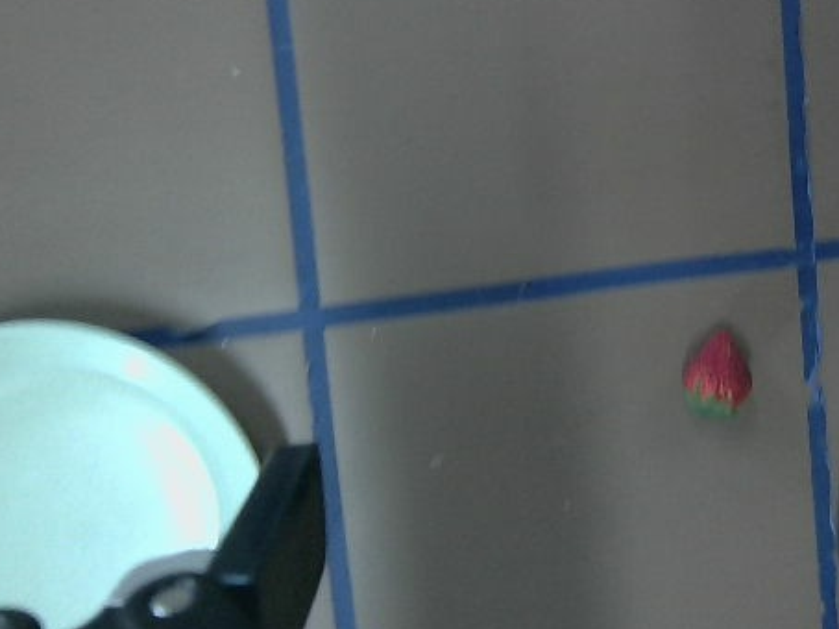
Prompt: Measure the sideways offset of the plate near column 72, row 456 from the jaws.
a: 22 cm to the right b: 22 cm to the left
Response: b: 22 cm to the left

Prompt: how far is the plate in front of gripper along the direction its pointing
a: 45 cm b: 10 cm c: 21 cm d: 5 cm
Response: c: 21 cm

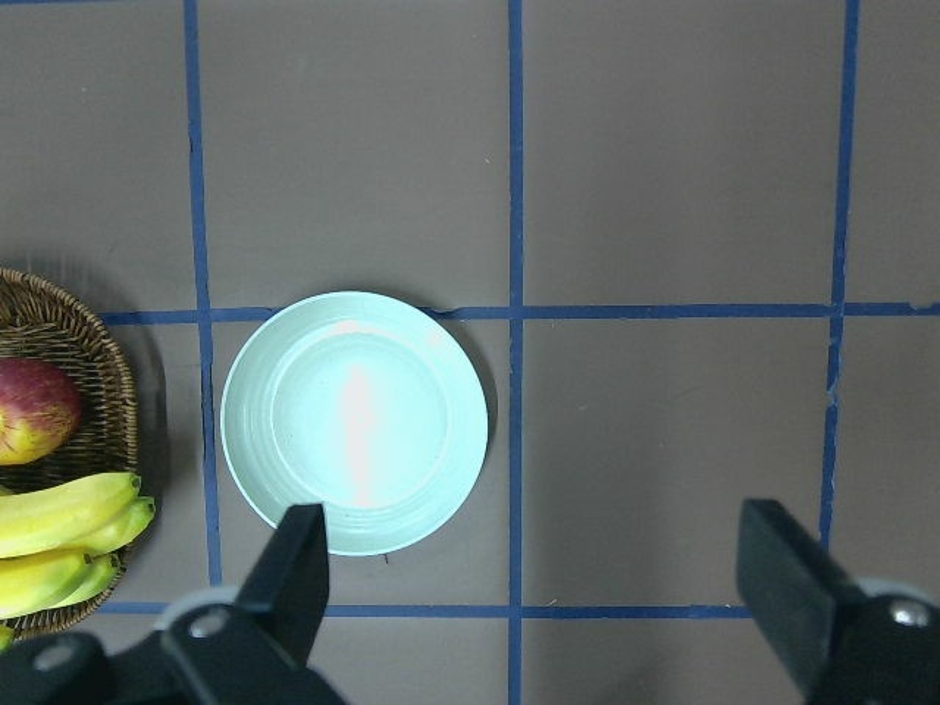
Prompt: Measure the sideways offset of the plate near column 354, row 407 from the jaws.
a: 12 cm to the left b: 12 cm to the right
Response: a: 12 cm to the left

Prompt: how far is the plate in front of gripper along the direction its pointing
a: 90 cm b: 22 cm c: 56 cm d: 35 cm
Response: d: 35 cm

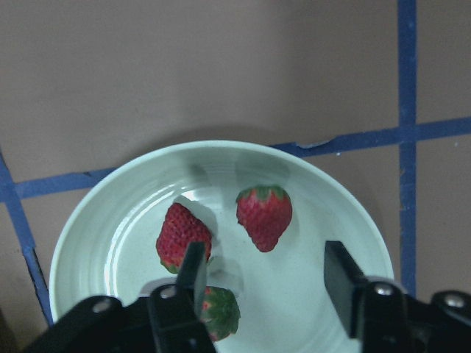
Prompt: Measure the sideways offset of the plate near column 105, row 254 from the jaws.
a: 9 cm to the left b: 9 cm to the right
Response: a: 9 cm to the left

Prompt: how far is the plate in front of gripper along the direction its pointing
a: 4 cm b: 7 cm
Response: a: 4 cm

